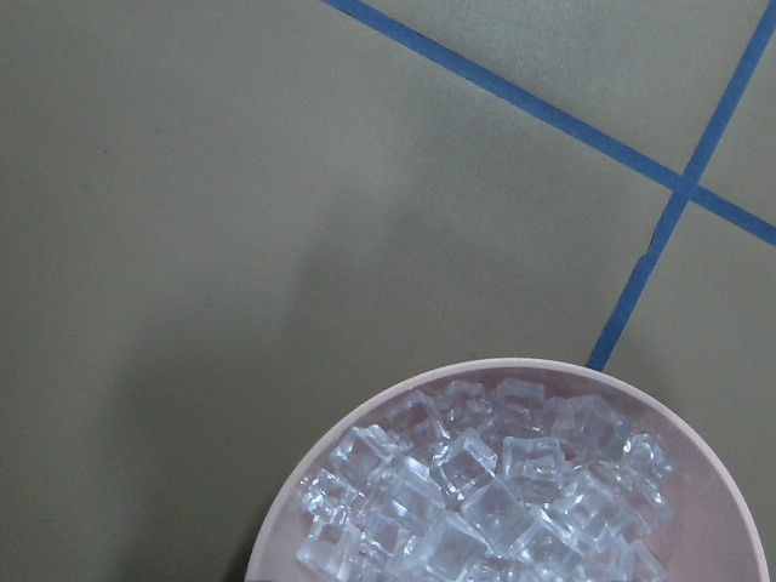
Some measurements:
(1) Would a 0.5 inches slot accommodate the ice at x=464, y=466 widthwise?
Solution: No.
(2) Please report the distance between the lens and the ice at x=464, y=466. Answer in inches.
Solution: 10
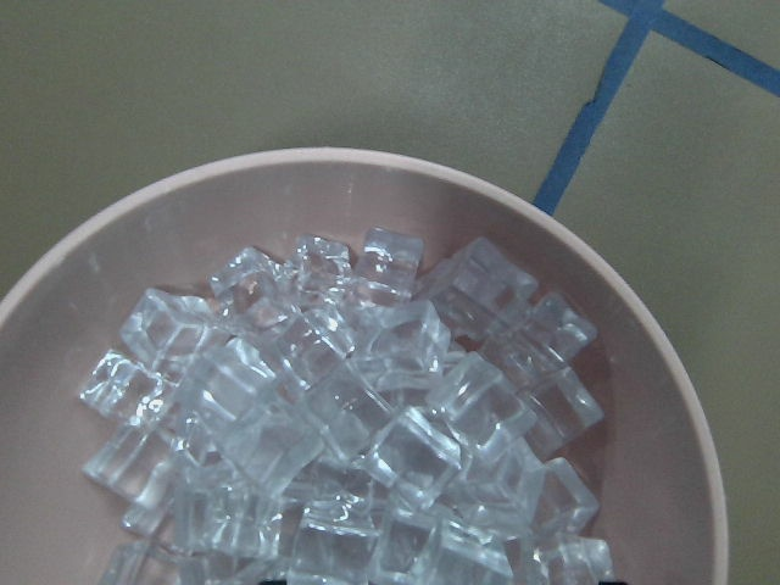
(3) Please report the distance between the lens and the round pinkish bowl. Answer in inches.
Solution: 6
